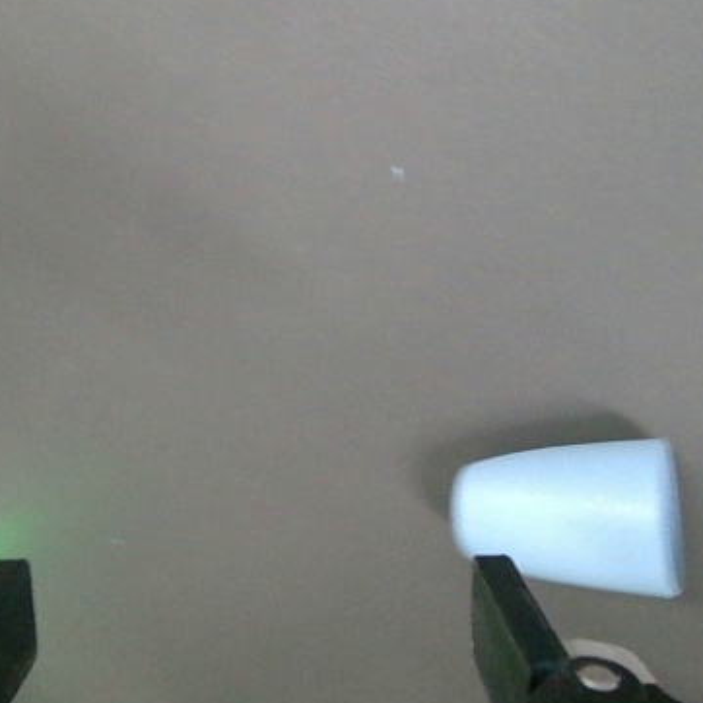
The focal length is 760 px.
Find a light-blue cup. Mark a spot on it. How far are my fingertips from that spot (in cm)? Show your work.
Where the fingertips would meet: at (255, 605), depth ≈ 16.4 cm
Light-blue cup: at (583, 515), depth ≈ 37.4 cm
Forward = object depth − fingertip depth = 37.4 − 16.4 = 21.0 cm
Right of the fingertips ≈ 15.0 cm
Down from the fingertips ≈ 3.5 cm
Total distance = √(forward² + right² + down²) = √(21.0² + 15.0² + 3.5²) = 26.0 cm
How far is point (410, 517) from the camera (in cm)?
47.2
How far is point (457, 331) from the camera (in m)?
0.44
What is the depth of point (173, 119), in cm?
48.0
